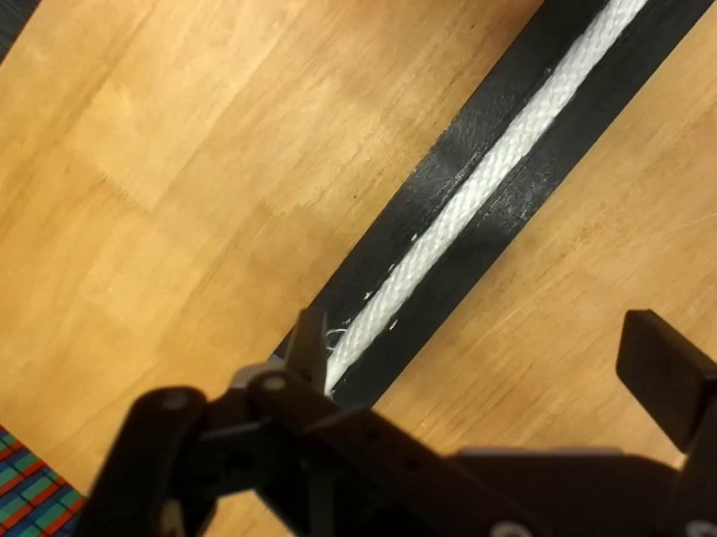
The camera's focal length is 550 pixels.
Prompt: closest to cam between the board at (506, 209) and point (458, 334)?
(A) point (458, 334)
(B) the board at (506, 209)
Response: (B) the board at (506, 209)

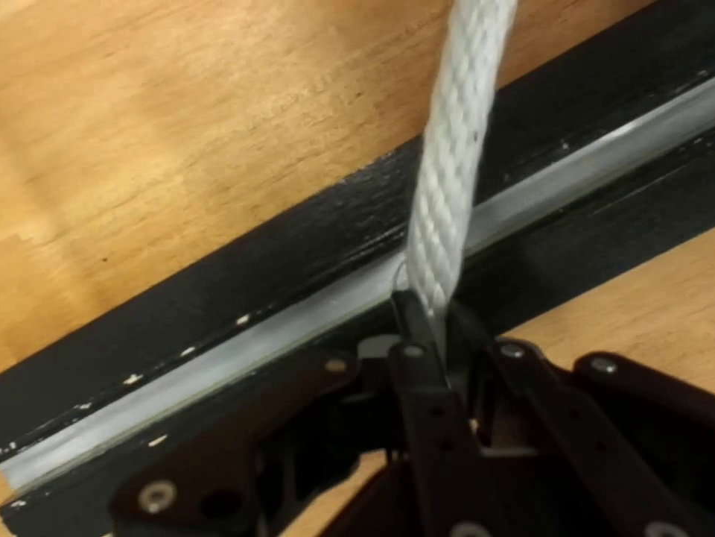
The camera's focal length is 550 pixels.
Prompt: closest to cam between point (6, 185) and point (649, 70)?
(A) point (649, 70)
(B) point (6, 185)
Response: (A) point (649, 70)

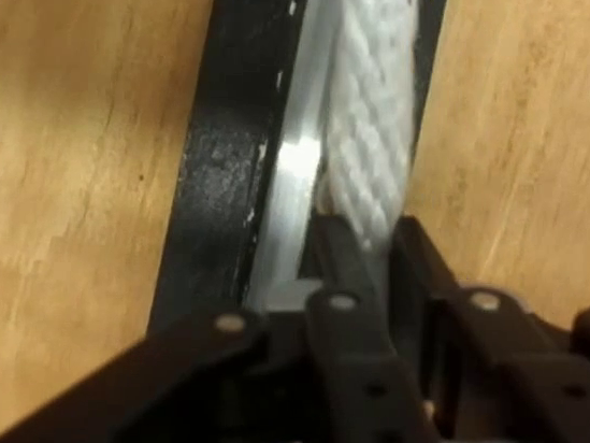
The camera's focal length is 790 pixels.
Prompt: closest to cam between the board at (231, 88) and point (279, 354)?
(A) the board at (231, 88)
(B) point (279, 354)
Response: (B) point (279, 354)

